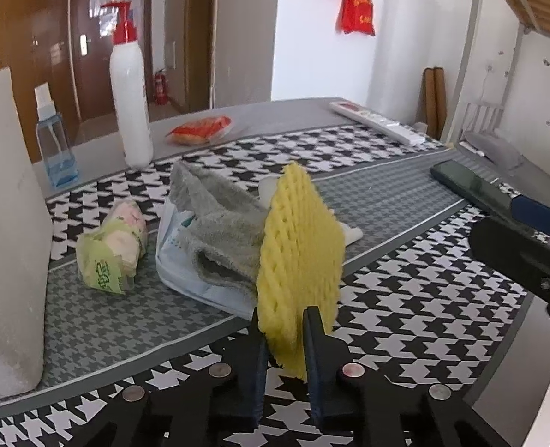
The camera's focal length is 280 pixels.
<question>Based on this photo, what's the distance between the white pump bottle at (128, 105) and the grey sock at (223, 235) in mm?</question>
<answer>About 212 mm, straight-line.</answer>
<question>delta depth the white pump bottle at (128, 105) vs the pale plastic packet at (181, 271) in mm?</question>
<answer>The white pump bottle at (128, 105) is 93 mm farther back.</answer>
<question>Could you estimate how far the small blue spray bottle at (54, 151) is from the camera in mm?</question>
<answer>247 mm or so.</answer>
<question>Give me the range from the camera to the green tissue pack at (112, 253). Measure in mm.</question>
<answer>Its depth is about 147 mm.</answer>
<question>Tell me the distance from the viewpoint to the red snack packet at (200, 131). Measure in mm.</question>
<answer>The camera is 338 mm from the red snack packet at (200, 131).</answer>
